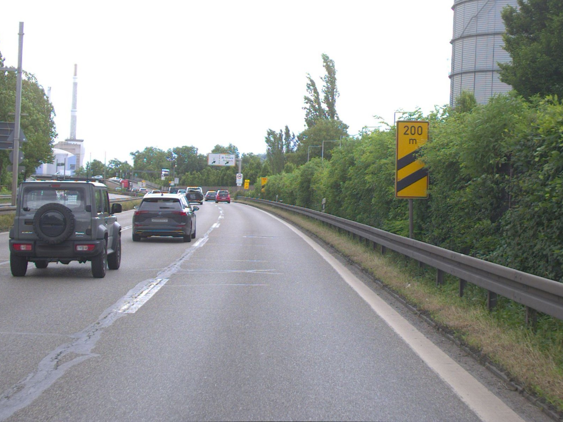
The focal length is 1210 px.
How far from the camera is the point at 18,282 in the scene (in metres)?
19.5

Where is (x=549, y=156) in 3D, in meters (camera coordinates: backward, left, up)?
(-13.97, -3.11, 0.63)

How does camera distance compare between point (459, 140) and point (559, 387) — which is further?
point (459, 140)

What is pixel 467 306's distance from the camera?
14.8 metres

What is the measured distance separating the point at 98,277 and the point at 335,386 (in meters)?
11.2

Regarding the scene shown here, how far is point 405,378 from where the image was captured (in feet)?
33.4

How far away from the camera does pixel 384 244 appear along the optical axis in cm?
2771

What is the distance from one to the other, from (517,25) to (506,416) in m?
24.4

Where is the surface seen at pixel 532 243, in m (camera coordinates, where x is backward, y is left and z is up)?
(-14.84, -3.09, -0.40)

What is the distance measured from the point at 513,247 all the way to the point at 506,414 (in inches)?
330

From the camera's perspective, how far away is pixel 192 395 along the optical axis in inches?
361

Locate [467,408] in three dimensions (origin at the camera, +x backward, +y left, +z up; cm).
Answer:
(-879, -135, -143)

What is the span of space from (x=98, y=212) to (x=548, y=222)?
8313 millimetres

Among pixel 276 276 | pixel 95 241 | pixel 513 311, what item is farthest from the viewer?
pixel 276 276

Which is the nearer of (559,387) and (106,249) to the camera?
(559,387)

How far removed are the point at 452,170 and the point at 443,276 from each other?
283 cm

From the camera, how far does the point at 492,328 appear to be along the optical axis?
41.3ft

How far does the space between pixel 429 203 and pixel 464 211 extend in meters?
3.15

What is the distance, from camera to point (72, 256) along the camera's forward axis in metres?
20.0

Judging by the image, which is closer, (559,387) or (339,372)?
(559,387)

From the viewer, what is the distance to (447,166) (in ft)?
68.0

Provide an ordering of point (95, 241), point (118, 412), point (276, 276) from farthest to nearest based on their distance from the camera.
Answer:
point (276, 276) > point (95, 241) > point (118, 412)

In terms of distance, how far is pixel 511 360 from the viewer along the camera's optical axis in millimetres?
10419
